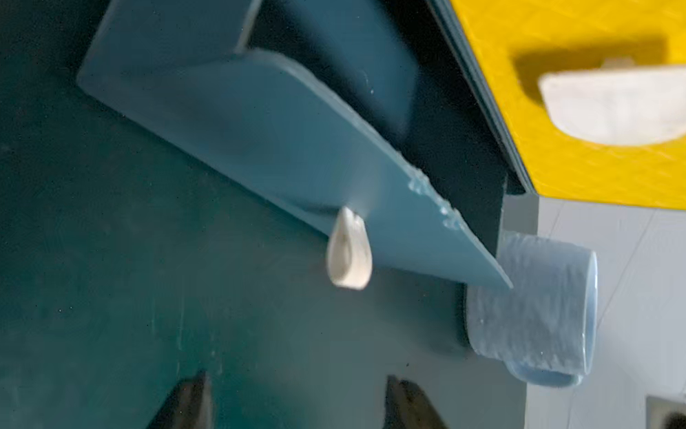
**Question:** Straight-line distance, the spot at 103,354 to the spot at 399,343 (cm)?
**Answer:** Approx. 19.9 cm.

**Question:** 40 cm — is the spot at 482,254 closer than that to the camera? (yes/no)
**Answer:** Yes.

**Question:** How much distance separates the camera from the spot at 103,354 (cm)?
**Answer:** Approx. 13.0 cm.

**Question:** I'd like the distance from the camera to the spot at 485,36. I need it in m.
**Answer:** Approx. 0.125 m.

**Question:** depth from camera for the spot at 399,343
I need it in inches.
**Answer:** Approx. 11.7 in.

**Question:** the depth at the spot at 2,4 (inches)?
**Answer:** Approx. 3.8 in.

